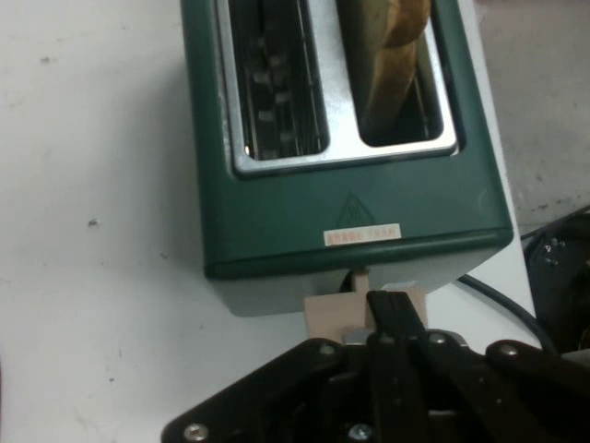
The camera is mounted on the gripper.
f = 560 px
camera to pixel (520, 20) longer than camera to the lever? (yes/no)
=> Yes.
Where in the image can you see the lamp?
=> I don't see any lamp in this image.
